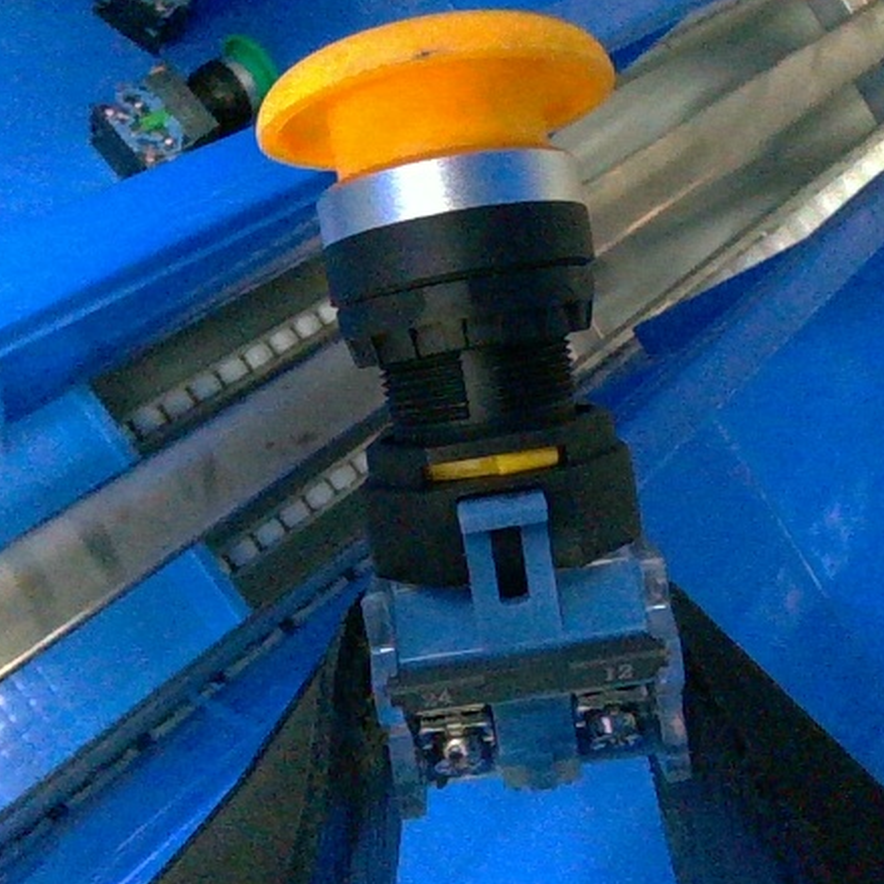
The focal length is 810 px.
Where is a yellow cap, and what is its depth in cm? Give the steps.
Position in the image: (448, 83)
Endpoints: (259, 118), (609, 61)
Size in the image = sqrt((609 - 259)^2 + (118 - 61)^2) = 355 px
Real size: about 3.5 cm
Depth = focal length * real size / size in the image = 810 * 3.5 / 355 = 8.0 cm
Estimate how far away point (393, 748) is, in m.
0.08
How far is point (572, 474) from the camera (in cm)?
7.9
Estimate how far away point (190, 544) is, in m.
0.30
